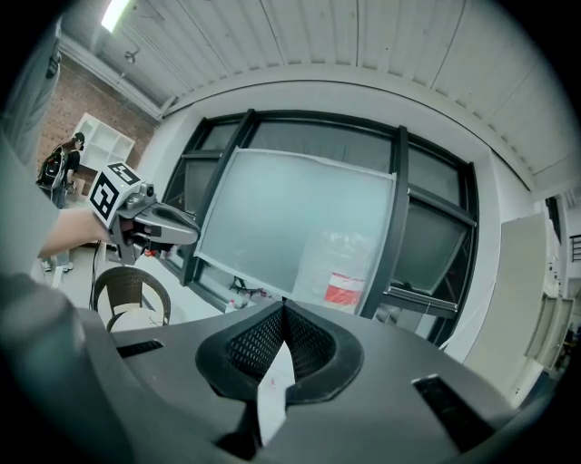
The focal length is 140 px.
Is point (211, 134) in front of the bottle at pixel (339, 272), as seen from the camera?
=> No.
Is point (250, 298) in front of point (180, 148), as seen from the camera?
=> Yes.
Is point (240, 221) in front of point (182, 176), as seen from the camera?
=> Yes.
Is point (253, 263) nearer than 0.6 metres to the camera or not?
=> No.
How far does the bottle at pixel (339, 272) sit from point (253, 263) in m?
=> 0.87
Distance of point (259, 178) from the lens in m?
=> 1.21
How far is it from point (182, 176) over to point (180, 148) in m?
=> 0.40
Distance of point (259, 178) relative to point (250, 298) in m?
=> 1.15
